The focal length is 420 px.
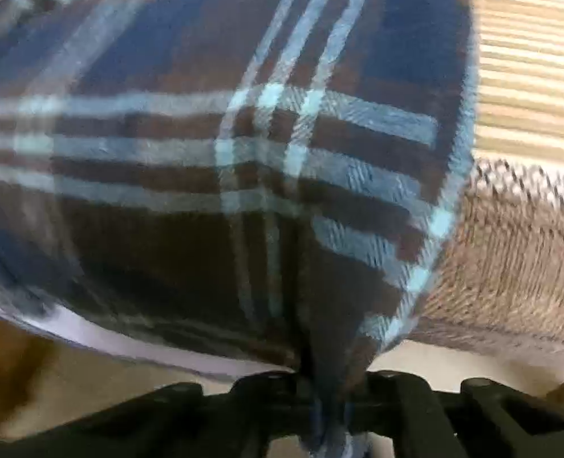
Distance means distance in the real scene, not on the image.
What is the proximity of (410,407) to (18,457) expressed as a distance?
76mm

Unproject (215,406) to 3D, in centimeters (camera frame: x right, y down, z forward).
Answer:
(-1.4, 3.6, 8.0)

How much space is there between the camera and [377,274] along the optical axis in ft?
0.250

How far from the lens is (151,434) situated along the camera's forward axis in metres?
0.067

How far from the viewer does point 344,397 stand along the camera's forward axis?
0.296ft

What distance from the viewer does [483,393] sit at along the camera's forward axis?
0.079 metres

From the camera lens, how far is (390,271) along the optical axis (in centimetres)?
7.5

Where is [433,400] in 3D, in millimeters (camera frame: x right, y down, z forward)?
(32, 36, 80)

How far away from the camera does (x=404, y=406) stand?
76mm

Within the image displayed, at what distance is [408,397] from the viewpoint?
0.266ft

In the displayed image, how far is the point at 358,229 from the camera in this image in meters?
0.078

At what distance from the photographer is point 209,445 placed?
6.4 centimetres

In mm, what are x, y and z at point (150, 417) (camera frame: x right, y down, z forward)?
(-26, 35, 73)
